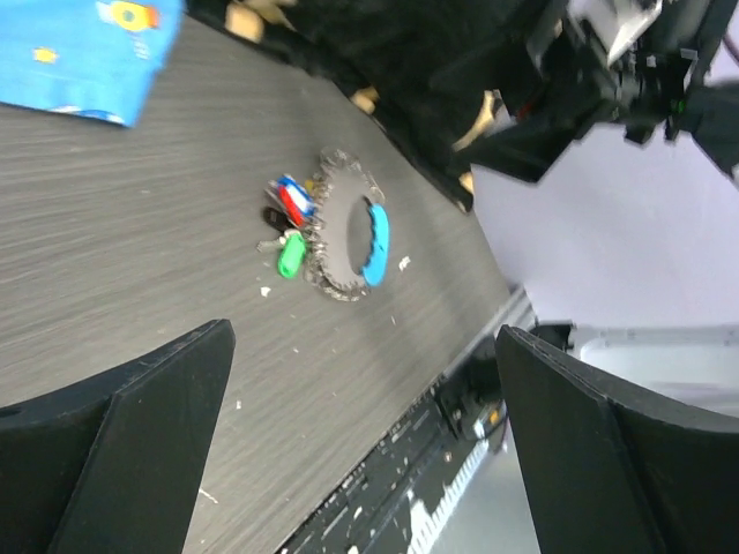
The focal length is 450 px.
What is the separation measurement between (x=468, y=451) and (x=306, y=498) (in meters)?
0.267

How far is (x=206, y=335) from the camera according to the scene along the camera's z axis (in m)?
0.127

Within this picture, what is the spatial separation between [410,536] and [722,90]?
49.2 cm

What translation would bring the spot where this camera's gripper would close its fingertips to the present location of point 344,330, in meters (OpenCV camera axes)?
(-0.025, 0.038, 0.336)

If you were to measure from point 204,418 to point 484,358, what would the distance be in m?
0.567

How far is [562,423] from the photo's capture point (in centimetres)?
9.8

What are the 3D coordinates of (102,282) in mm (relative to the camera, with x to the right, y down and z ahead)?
(-190, 2, 319)

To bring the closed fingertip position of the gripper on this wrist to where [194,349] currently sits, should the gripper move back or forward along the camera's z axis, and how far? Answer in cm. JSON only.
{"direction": "back", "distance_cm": 3.3}

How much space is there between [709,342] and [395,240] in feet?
1.200

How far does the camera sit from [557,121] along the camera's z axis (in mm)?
339

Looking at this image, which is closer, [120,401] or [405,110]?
[120,401]

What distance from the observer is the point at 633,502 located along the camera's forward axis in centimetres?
7.3

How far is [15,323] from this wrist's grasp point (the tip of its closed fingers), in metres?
0.249

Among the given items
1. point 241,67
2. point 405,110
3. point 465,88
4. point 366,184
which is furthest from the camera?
point 405,110

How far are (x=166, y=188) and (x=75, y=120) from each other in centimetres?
7.9

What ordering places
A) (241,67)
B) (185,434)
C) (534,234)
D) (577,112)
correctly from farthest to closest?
(534,234) → (241,67) → (577,112) → (185,434)

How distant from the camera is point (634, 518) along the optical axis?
2.86 inches

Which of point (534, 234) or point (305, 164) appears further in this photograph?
point (534, 234)

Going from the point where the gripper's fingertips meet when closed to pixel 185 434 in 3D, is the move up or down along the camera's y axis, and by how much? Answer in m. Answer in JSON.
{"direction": "down", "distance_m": 0.022}

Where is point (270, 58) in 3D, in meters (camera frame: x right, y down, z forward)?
(-0.116, -0.259, 0.528)

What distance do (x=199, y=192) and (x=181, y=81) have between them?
114 millimetres

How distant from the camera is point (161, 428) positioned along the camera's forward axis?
9.8 cm

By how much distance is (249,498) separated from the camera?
1.153ft

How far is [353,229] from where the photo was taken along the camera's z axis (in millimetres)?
551

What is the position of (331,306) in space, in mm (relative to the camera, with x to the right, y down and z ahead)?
(-40, 29, 482)

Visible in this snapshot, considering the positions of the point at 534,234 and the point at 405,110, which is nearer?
the point at 405,110

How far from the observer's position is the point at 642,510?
0.231ft
